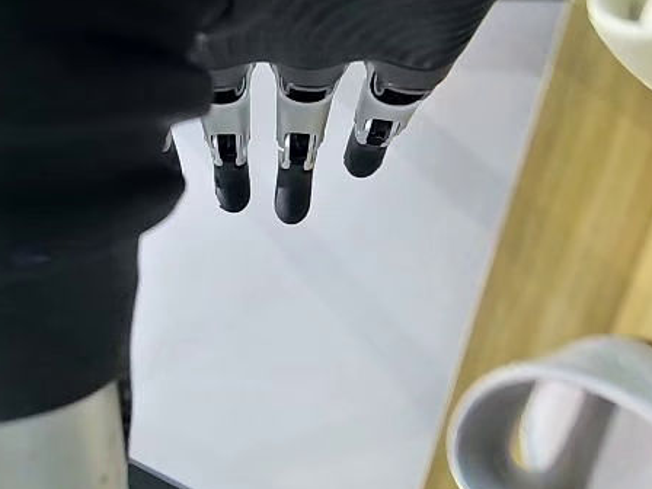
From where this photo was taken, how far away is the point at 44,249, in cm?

roughly 4.6 cm

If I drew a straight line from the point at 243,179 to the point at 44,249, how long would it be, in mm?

roughly 125 mm

